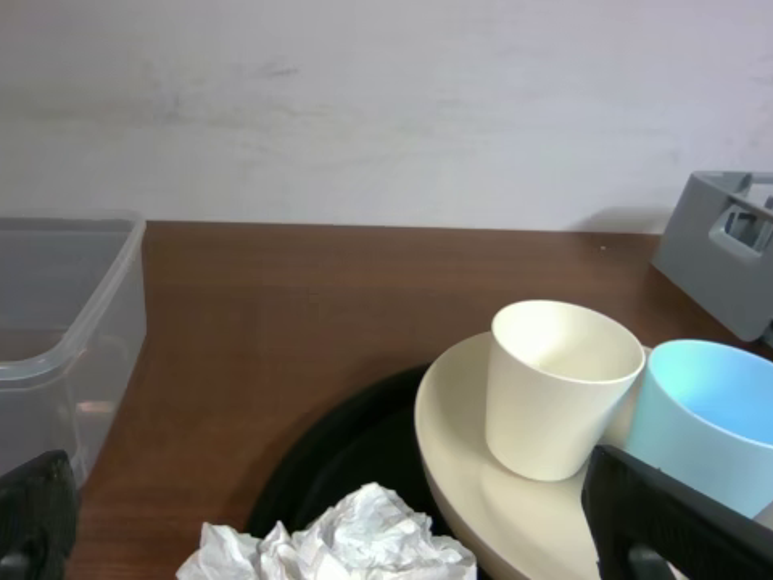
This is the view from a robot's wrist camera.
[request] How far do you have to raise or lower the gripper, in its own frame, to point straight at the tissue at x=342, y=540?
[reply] 11.0 centimeters down
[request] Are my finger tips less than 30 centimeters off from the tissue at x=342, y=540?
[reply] yes
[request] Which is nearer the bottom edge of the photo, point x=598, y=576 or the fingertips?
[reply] point x=598, y=576
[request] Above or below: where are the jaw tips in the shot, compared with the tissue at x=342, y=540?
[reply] above
